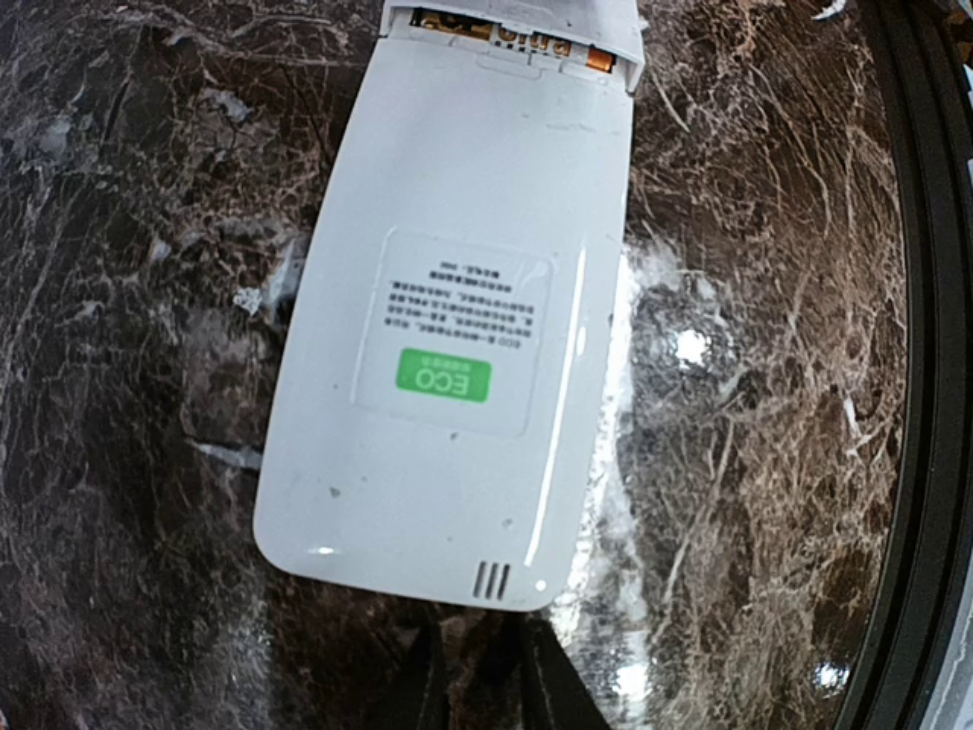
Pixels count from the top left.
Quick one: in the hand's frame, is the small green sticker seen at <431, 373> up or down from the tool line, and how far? up 5.2 centimetres
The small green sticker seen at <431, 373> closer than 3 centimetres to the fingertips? no
